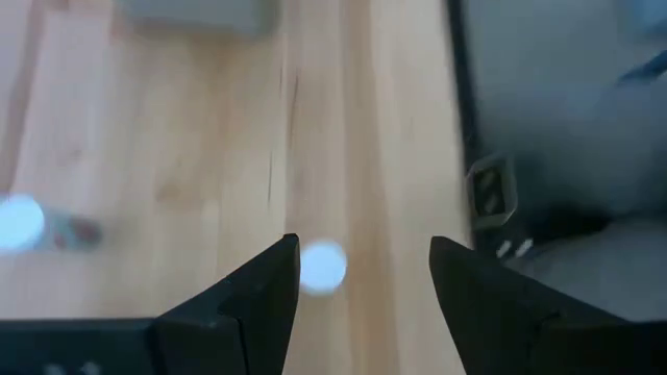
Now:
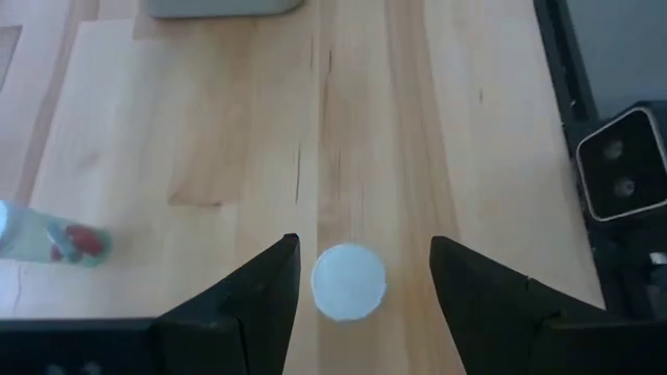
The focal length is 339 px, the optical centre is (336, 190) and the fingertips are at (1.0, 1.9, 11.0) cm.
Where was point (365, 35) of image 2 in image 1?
[325, 66]
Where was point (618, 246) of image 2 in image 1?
[488, 240]
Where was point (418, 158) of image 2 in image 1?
[363, 172]
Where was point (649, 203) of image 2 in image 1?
[503, 217]
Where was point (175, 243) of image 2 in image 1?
[164, 233]
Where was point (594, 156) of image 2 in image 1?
[477, 182]
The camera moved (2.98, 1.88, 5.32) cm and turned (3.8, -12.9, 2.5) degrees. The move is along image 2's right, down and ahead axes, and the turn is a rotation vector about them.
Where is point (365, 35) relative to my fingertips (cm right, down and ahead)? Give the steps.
Match in image 1: (325, 66)
Lens distortion: small
Without the rotation = (325, 66) rotated by (-3.8, 12.9, -2.5) degrees = (397, 88)
Parallax in y = 88 - 35 = 53 px
Pixels from centre = 88 - 190 = -102 px
Depth = (focal length * move down - pixels from centre * move ahead) / parallax = (339 * 1.88 - (-102) * 5.32) / 53 = (637.32 - (-542.64)) / 53 = 1179.96 / 53 = 22.3 cm
Right of the camera = (x - centre x) * depth / focal length = (365 - 336) * 22.3 / 339 = 1.9 cm
Down from the camera = (y - centre y) * depth / focal length = (35 - 190) * 22.3 / 339 = -10.2 cm
From the fingertips = (right, down, depth) - fingertips = (1.9, -10.2, 22.3) - (1.0, 1.9, 11.0) = (0.9, -12.1, 11.3) cm
Between the fingers? no
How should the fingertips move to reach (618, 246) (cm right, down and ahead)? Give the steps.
Match in image 1: (488, 240)
Lens distortion: small, but the parallax is too slight for a reliable depth
Depth by eye ~ 16.6 cm
Right of the camera ~ 14.0 cm
Down from the camera ~ 2.8 cm
From the fingertips = (right, down, depth) - fingertips = (14.0, 2.8, 16.6) - (1.0, 1.9, 11.0) = (13.0, 0.9, 5.6) cm
Between the fingers? no
